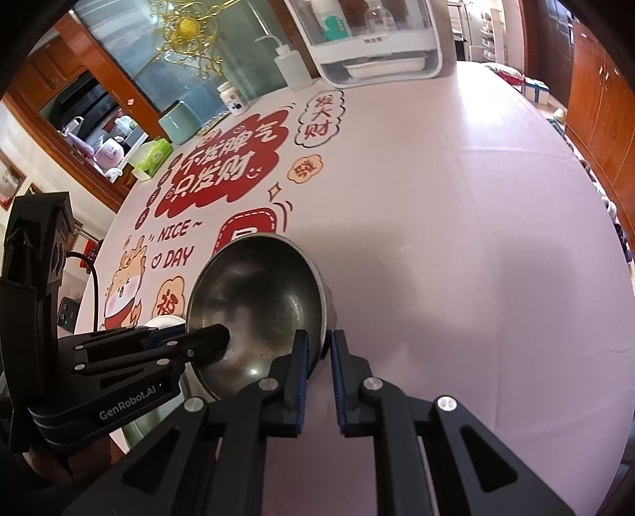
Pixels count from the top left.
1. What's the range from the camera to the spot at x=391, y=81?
Roughly 35.7 centimeters
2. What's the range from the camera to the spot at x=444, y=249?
Roughly 19.3 centimeters
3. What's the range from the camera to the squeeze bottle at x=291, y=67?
Roughly 40.9 centimeters
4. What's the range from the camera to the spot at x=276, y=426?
Roughly 6.5 centimeters
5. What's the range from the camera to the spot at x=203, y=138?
Roughly 53.7 centimeters
